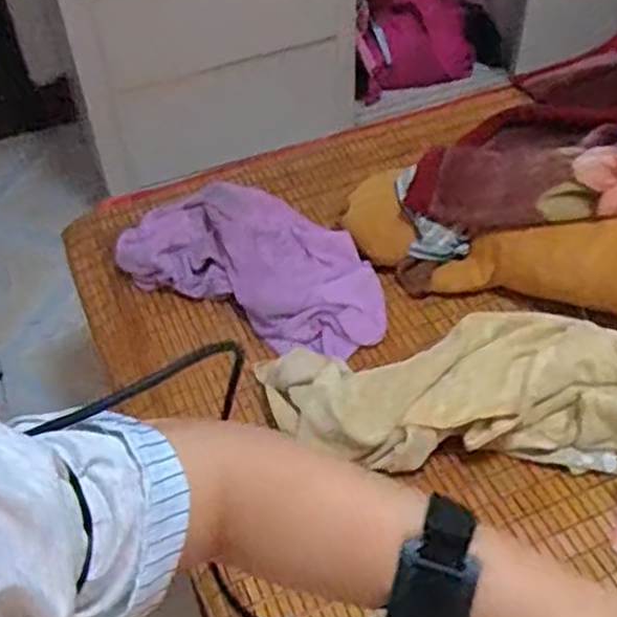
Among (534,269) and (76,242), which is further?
(76,242)

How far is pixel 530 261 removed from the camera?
45.97 inches

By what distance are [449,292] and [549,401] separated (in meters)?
0.250

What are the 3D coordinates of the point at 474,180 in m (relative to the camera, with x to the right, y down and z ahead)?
(0.262, -0.204, 1.236)

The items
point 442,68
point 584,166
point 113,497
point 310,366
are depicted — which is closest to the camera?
point 113,497

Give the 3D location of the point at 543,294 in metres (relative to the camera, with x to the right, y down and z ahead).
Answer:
(0.347, -0.021, 1.169)

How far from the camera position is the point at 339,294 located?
119.2cm

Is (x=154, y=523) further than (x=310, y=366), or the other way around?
(x=310, y=366)

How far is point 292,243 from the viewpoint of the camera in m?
1.217

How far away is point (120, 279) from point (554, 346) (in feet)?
2.229

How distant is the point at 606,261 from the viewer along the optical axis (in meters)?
1.121

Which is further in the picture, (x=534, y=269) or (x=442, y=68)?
(x=442, y=68)

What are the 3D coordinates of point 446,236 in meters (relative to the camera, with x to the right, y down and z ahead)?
(0.215, -0.114, 1.217)

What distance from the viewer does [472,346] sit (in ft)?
3.579

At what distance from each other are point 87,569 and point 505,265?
0.983 meters

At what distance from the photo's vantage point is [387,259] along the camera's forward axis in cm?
124.9

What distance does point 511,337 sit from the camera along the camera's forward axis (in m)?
1.109

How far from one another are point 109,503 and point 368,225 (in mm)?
1000

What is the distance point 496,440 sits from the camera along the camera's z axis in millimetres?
1035

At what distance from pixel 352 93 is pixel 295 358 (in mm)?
1534

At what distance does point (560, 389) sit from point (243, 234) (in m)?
0.510

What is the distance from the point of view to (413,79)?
2.490 m

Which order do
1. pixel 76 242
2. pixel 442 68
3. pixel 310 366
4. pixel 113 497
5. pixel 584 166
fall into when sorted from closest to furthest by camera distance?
1. pixel 113 497
2. pixel 310 366
3. pixel 584 166
4. pixel 76 242
5. pixel 442 68
